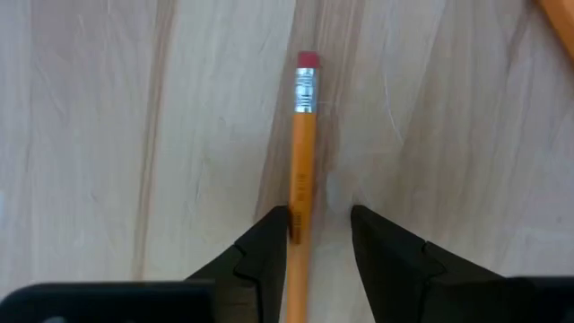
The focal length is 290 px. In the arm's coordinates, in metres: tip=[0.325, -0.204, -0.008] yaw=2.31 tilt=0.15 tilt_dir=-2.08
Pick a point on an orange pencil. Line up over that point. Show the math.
Orange pencil: at (303, 170)
Spot straight below the gripper: (316, 215)
Error right in the picture ≈ -0.005 m
Error up in the picture ≈ 0.018 m
Picture right, in the arm's axes = (cos(yaw), sin(yaw)) = (cos(2.31), sin(2.31)) = (-0.674, 0.739)
Picture up, in the arm's axes = (-sin(yaw), cos(yaw)) = (-0.739, -0.674)
Move = error right × picture right + error up × picture up = -0.005 × (-0.674, 0.739) + 0.018 × (-0.739, -0.674) = (-0.010, -0.016) m
Goal = tip + move = (0.325, -0.204) + (-0.010, -0.016) = (0.315, -0.220) m
Distance to move = √((-0.010)² + (-0.016)²) = 0.019 m
Lined up already (within 0.02 m)? 0.019 < 0.02, so yes
